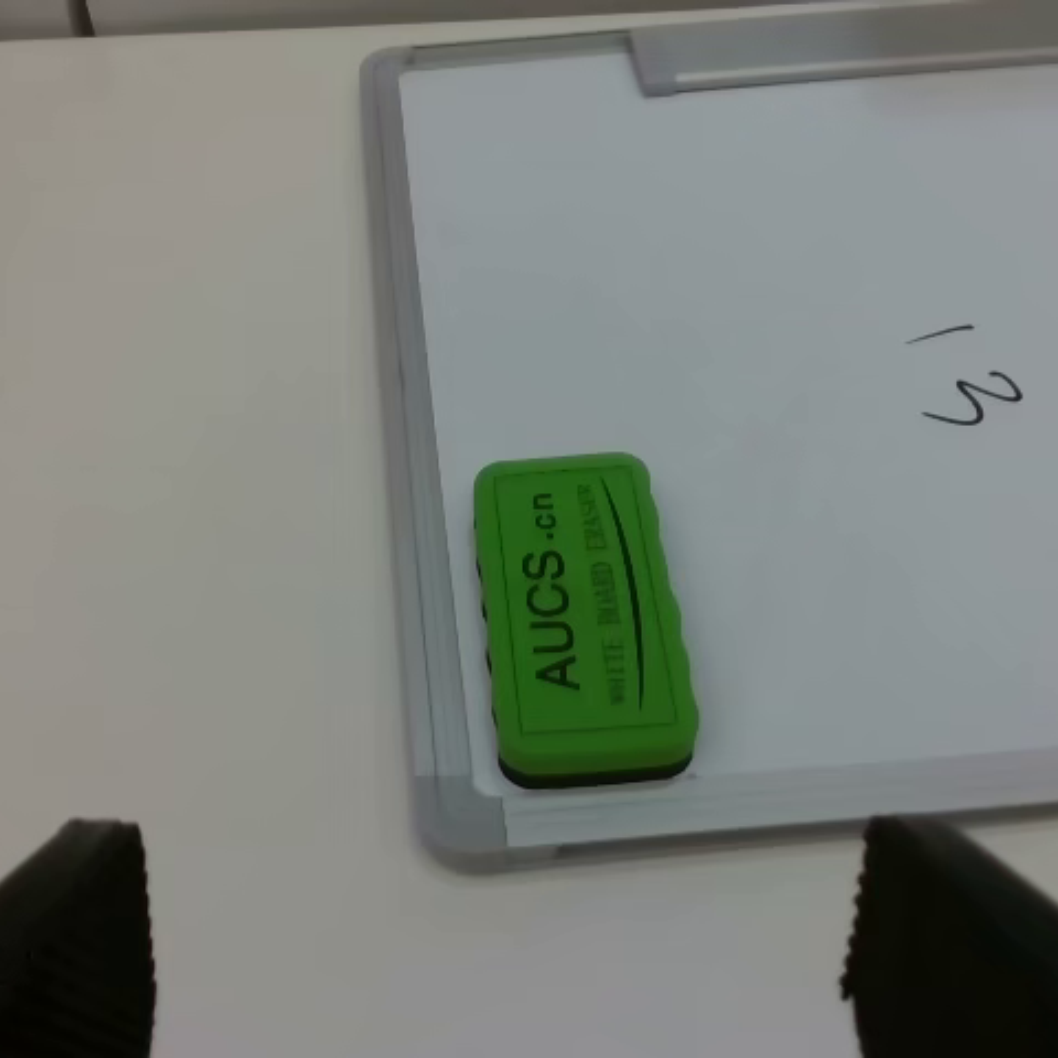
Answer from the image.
Query: Edge to edge, how wide is the green eraser (inches)? Return JSON.
Result: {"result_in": 2.2}
Query: How far does the whiteboard lie from the point of view of this shot (inches)? Return JSON.
Result: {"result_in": 20.1}
Query: depth of the green eraser
(in inches) Return JSON.
Result: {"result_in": 15.1}
